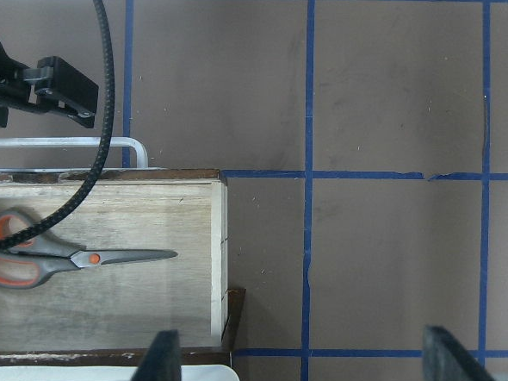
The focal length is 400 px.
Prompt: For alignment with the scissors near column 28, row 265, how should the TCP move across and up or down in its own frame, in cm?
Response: left: 26.1 centimeters; down: 4.2 centimeters

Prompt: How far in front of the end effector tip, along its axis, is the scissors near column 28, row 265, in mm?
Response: 245 millimeters

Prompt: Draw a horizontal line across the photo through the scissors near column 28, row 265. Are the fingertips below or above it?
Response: below

